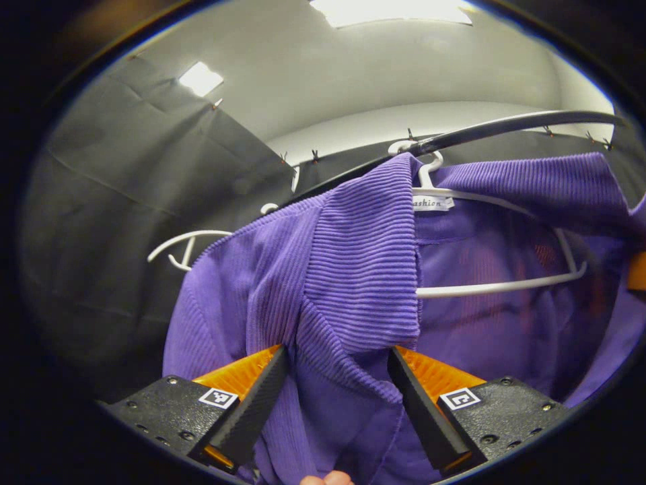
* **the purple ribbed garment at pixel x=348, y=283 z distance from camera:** 5.0 inches
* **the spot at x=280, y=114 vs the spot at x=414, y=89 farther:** The spot at x=280, y=114
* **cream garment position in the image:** Cream garment not visible
